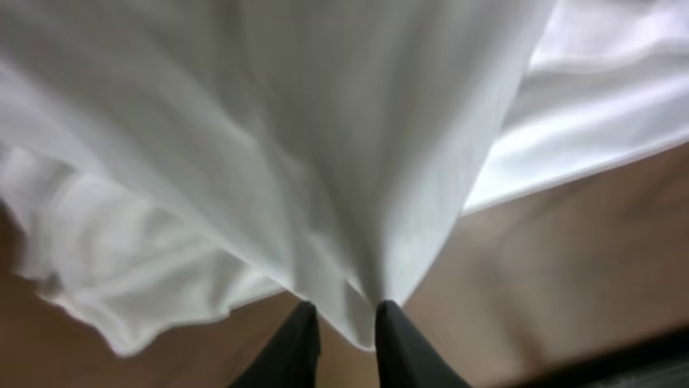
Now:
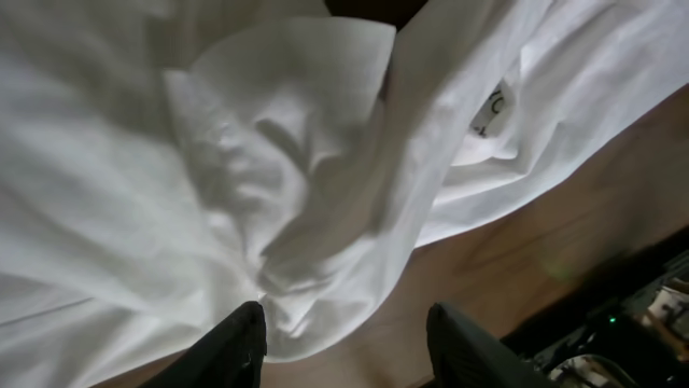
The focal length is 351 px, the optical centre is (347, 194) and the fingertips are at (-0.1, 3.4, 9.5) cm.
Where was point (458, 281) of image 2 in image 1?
[629, 227]
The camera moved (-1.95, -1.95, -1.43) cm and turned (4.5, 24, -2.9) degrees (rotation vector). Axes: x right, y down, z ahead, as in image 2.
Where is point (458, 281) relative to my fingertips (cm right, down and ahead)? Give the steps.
In image 1: (629, 227)
Lens distortion: small, but the shift is too small to rely on once the turn is undone
Depth by eye ≈ 28.1 cm
Right of the camera = (x - centre x) × depth / focal length = (458 - 347) × 28.1 / 351 = 8.9 cm
Down from the camera = (y - centre y) × depth / focal length = (281 - 194) × 28.1 / 351 = 7.0 cm
Offset = (right, down, depth) - fingertips = (8.9, 7.0, 28.1) - (-0.1, 3.4, 9.5) = (9.0, 3.6, 18.6) cm
Between the fingers? no
